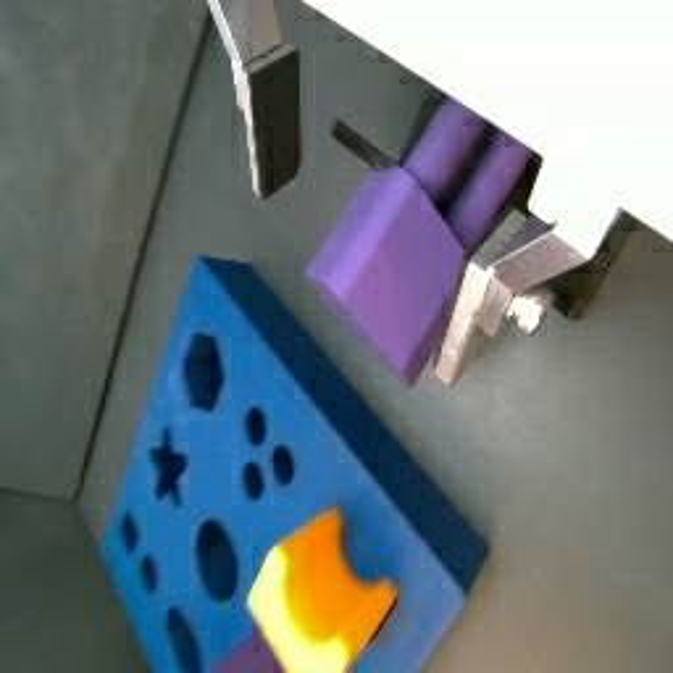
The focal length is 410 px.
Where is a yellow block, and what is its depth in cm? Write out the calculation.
Position in the image: (306, 600)
Endpoints: (266, 639), (353, 575)
Span in pixels = sqrt((353 - 266)^2 + (639 - 575)^2) = 108 px
True span ≈ 5.3 cm
Depth = focal length * true span / span in pixels = 410 * 5.3 / 108 = 20.1 cm
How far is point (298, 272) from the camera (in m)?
0.301
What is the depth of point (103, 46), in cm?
33.3
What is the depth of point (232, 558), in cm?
31.7
